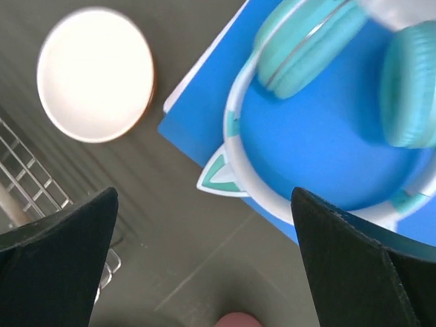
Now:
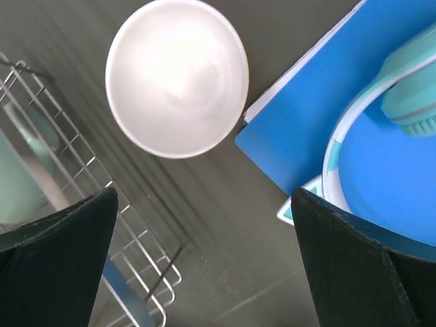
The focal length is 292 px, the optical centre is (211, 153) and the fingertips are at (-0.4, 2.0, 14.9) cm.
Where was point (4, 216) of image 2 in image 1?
out of view
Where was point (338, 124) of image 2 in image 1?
[229, 96]
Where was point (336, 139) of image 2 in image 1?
[229, 108]
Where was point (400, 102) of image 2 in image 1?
[266, 65]
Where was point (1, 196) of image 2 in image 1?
out of view
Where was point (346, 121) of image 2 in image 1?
[234, 91]
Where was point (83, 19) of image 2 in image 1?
[22, 42]
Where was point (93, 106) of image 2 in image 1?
[32, 114]
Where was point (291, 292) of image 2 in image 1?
[223, 263]
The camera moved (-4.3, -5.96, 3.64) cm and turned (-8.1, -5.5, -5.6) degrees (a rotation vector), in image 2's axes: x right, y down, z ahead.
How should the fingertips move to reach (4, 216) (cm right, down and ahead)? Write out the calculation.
Match in image 1: out of view, so can't triangulate
Depth ~ 22.9 cm
Right of the camera ~ -16.5 cm
Down from the camera ~ 5.0 cm
Offset = (right, down, depth) - fingertips = (-16.5, 5.0, 22.9) - (-0.4, 2.0, 14.9) = (-16.1, 3.0, 8.0) cm
Is that point where the fingertips would close? no
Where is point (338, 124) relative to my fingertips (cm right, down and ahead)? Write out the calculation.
Match in image 1: (229, 96)
Lens distortion: small
Corrected for the turn = (229, 96) rotated by (8.1, 5.5, 5.6) degrees = (267, 54)
Disparity in x = 267 - 338 = -71 px
Pixels from centre = 267 - 211 = 56 px
Depth = (focal length * move right - pixels from centre * move ahead) / disparity = (292 * (-4.3) - 56 * 3.64) / (-71) = (-1255.6 - 203.84) / (-71) = -1459.44 / (-71) = 20.6 cm
Right of the camera = (x - centre x) * depth / focal length = (338 - 211) * 20.6 / 292 = 9.0 cm
Down from the camera = (y - centre y) * depth / focal length = (124 - 153) * 20.6 / 292 = -2.0 cm
Offset = (right, down, depth) - fingertips = (9.0, -2.0, 20.6) - (-0.4, 2.0, 14.9) = (9.4, -4.0, 5.7) cm
Is that point where the fingertips would close? no
